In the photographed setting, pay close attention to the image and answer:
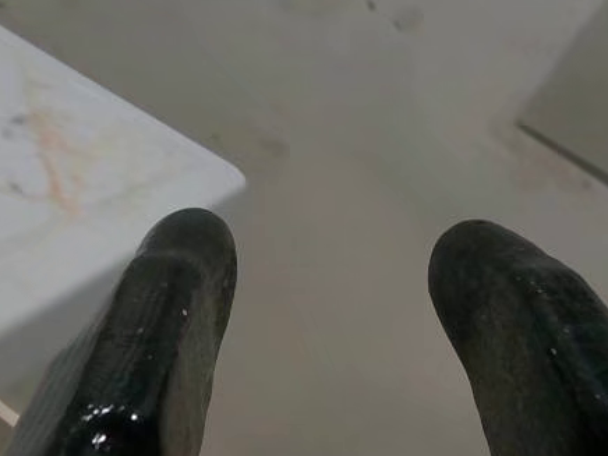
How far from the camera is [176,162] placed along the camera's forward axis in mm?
416

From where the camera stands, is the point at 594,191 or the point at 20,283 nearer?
the point at 20,283

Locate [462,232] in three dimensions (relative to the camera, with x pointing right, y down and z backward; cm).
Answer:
(2.7, 0.1, -9.8)

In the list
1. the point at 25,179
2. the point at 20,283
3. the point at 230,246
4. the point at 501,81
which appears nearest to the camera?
the point at 230,246

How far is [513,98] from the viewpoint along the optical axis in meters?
0.562

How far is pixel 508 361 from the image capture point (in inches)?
3.03

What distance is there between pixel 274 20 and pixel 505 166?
296 millimetres

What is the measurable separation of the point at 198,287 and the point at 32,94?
399mm

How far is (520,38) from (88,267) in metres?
0.461

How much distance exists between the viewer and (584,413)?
0.199 ft

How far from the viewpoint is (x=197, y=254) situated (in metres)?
0.080

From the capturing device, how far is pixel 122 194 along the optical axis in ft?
1.137

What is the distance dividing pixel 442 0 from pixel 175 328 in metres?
0.567

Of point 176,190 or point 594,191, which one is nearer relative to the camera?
point 176,190

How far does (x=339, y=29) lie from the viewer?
0.594 m

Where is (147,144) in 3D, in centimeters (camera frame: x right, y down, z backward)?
(-11.7, -6.3, -42.1)

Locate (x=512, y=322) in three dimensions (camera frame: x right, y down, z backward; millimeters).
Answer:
(28, 12, -76)

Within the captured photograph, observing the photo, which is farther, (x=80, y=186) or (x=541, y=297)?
(x=80, y=186)

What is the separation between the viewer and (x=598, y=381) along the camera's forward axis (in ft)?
0.202

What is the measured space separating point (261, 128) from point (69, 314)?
0.433m

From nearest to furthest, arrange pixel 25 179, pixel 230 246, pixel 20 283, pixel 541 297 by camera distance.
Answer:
pixel 541 297 → pixel 230 246 → pixel 20 283 → pixel 25 179

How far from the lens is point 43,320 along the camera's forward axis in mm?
246
